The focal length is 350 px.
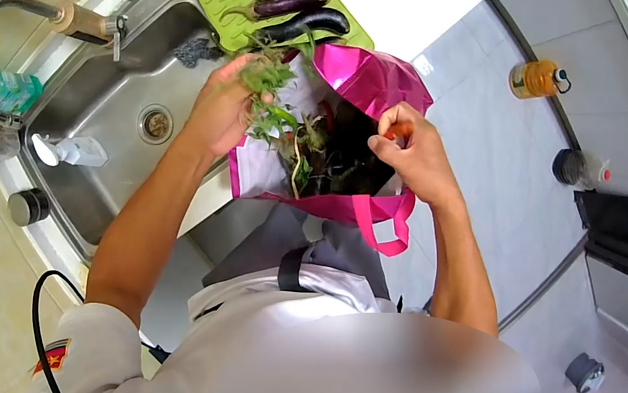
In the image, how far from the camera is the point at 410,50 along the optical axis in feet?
2.020

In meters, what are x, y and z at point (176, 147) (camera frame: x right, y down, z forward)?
(-0.164, -0.055, 0.388)

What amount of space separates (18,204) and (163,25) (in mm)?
568

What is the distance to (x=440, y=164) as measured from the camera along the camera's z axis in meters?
0.388

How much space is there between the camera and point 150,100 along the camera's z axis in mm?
842

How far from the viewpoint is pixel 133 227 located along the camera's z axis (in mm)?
372

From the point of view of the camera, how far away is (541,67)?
117.0cm

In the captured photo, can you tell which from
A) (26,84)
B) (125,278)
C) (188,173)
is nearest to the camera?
(125,278)

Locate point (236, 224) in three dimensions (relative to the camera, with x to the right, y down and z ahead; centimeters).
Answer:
(-34.2, 12.9, 152.2)

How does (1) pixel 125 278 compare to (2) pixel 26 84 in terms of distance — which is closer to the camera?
(1) pixel 125 278

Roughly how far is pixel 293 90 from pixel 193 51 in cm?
39.3

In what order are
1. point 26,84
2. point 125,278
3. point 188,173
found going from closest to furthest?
point 125,278, point 188,173, point 26,84

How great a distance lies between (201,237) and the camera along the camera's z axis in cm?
147.6

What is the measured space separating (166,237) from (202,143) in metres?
0.127

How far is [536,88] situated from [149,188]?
1531mm

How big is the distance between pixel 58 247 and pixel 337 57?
77.1 centimetres

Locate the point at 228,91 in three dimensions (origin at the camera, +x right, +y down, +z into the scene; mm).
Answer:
(-98, -121, 377)

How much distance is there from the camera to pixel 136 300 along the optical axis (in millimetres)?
370

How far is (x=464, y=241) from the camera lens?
0.387 meters

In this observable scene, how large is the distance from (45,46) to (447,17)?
0.893 m

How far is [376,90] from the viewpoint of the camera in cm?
43.0

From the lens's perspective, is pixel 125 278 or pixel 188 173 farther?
pixel 188 173
